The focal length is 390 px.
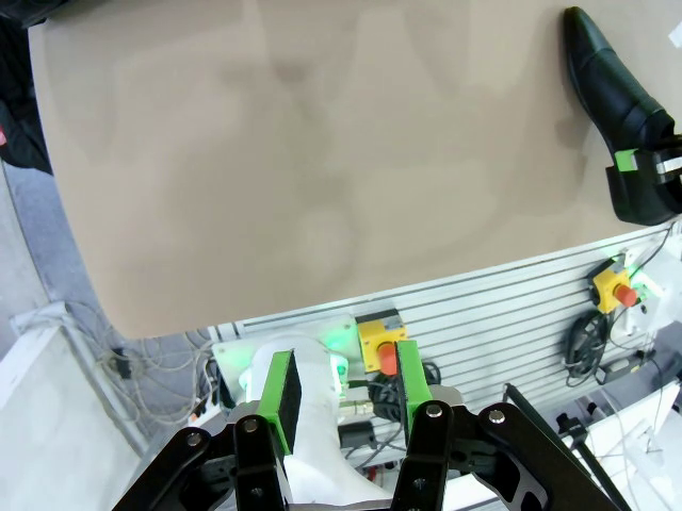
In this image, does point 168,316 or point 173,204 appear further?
point 168,316

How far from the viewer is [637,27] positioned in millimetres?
354

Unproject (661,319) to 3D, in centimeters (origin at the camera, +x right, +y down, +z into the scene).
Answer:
(70.4, 12.8, 64.6)

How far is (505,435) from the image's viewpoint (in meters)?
0.088

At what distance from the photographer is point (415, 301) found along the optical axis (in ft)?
2.096

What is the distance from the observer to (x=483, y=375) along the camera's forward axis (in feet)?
2.430

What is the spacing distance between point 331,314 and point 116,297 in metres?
0.333

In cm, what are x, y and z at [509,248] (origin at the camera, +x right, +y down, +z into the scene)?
(21.1, -1.7, 46.3)

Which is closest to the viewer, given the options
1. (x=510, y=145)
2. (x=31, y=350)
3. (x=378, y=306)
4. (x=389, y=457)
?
(x=510, y=145)

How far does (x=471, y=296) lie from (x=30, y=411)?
5.106 feet

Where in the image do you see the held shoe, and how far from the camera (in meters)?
[610, 80], 0.315 meters

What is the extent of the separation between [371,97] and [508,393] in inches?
23.71

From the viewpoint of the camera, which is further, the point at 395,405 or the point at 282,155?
the point at 395,405

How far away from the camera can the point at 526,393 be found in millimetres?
793

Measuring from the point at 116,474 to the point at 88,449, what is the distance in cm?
21.3

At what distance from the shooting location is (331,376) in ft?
1.911

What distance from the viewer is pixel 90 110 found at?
1.058 feet

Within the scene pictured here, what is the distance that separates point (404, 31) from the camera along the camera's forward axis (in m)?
0.342
